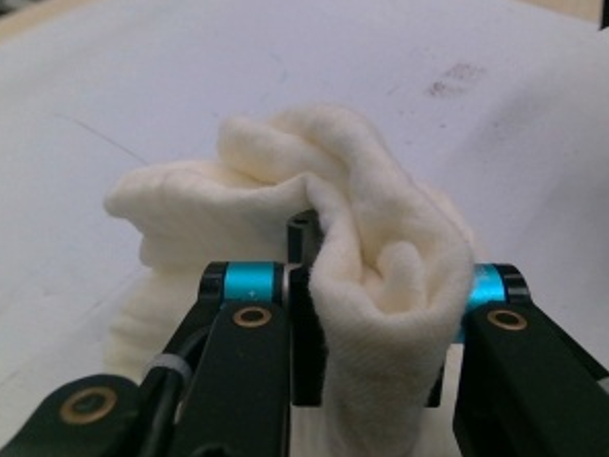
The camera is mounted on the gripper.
Determine whether the point at column 229, row 1 is positioned at a distance of less than 61 centimetres from the camera.
A. No
B. Yes
B.
the camera and the point at column 42, row 120 less than 60 centimetres apart?
A. Yes
B. No
A.
Estimate the extra distance from the camera to the point at column 145, row 7 compared with the point at column 192, row 93.
A. 13.0 centimetres
B. 8.3 centimetres
C. 20.6 centimetres
B.
Range to the point at column 350, row 293?
A. 11.0 centimetres
B. 7.4 centimetres
B.
In terms of distance from the camera, does the point at column 38, row 200 exceed the point at column 212, row 278?
A. Yes
B. No
A.
how far is it the point at column 145, row 7 to the point at column 42, row 120
A. 16.1 centimetres
B. 28.4 centimetres
C. 87.9 centimetres
D. 50.0 centimetres
A.
